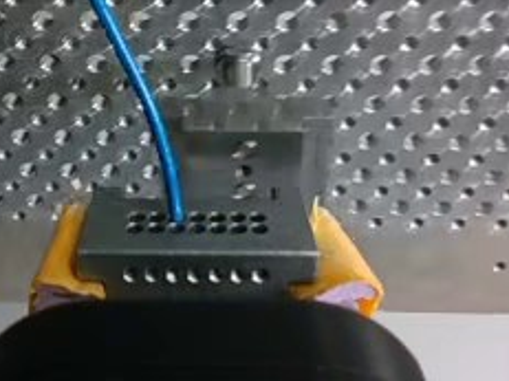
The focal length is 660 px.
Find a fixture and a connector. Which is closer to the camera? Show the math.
Fixture: at (252, 142), depth ≈ 16.1 cm
Connector: at (197, 234), depth ≈ 11.5 cm
Comparison: 11.5 < 16.1
Closer to the camera: connector
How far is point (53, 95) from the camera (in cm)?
29.8
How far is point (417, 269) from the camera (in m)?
0.350
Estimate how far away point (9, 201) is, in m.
0.335
